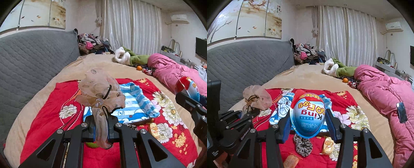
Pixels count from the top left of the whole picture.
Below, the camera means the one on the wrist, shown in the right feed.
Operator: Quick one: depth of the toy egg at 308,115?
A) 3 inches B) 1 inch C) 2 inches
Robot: A
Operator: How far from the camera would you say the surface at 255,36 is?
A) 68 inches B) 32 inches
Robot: B
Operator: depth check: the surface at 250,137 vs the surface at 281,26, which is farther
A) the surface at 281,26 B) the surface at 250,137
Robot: A
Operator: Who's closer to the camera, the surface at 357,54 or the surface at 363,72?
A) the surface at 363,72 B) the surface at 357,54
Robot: A
